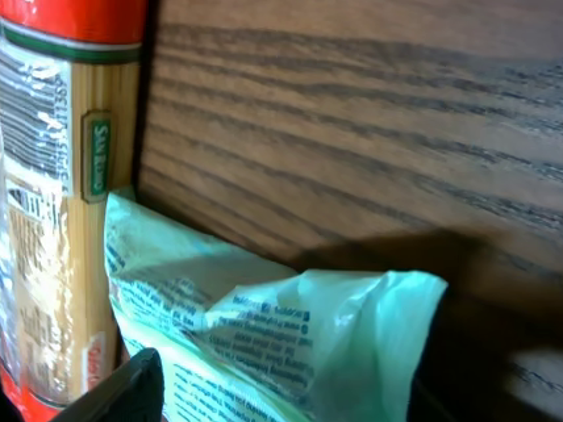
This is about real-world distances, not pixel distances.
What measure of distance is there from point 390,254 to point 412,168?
0.019 meters

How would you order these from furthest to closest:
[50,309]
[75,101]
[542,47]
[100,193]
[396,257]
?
[50,309] → [100,193] → [75,101] → [396,257] → [542,47]

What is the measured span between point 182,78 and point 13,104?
0.050 meters

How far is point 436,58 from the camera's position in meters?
0.073

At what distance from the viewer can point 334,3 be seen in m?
0.083

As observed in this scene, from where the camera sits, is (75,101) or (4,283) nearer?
(75,101)

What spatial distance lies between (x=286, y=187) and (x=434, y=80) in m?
0.042

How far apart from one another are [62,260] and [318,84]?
0.368 ft

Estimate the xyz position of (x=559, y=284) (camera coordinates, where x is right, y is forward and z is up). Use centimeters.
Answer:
(4.5, 6.9, -1.2)

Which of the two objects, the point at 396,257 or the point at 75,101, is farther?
the point at 75,101

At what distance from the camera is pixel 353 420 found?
83mm

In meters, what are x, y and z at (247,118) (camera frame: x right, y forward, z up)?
(-0.008, 0.106, 0.023)

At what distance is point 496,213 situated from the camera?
0.073 meters

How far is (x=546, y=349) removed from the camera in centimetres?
7.3

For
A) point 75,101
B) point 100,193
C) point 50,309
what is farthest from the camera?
point 50,309

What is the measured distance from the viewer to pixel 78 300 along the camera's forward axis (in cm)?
16.0

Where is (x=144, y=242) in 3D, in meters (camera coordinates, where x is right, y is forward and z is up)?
(-0.041, 0.125, -0.009)

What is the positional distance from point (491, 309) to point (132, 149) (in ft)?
0.378

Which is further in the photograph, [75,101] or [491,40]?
[75,101]

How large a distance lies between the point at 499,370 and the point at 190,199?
9.2 centimetres

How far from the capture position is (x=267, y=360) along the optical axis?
91 mm

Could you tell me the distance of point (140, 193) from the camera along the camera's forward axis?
0.150m

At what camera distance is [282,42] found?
9.3cm
